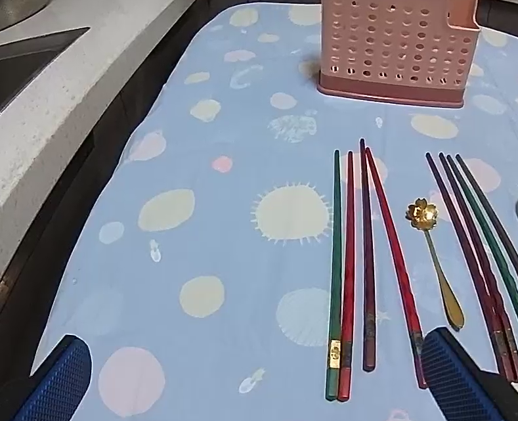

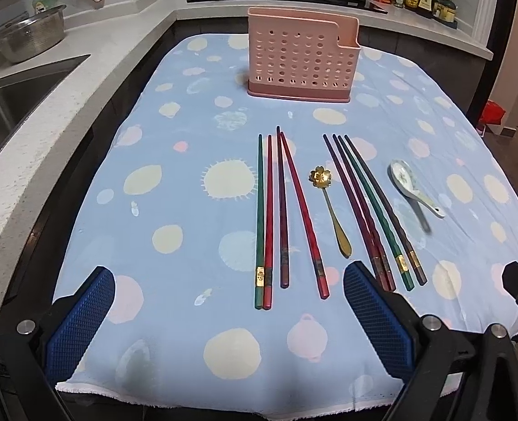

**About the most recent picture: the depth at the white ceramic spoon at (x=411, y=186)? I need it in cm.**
33.0 centimeters.

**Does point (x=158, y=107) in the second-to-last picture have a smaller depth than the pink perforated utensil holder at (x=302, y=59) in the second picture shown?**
No.

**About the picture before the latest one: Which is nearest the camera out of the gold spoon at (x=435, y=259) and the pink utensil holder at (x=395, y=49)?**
The gold spoon.

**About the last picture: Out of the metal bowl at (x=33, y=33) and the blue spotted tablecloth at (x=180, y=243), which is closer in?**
The blue spotted tablecloth.

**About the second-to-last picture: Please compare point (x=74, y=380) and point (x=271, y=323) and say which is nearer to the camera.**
Point (x=74, y=380).

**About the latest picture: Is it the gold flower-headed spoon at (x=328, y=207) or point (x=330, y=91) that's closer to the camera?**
The gold flower-headed spoon at (x=328, y=207).

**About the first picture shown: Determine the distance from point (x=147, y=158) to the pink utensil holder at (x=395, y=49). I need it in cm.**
29.0 centimeters.

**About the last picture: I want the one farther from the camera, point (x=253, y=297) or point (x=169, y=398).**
Point (x=253, y=297).

